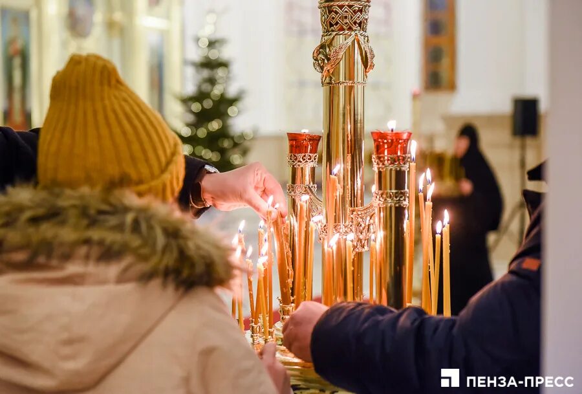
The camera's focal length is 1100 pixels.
Please tell me the depth of the ribbed knit hat as seen from the camera.
A: 1.6 m B: 0.8 m
A
What does the lit candle at (411, 222) measure lengthwise?
A: 0.3 m B: 0.5 m C: 1.0 m
A
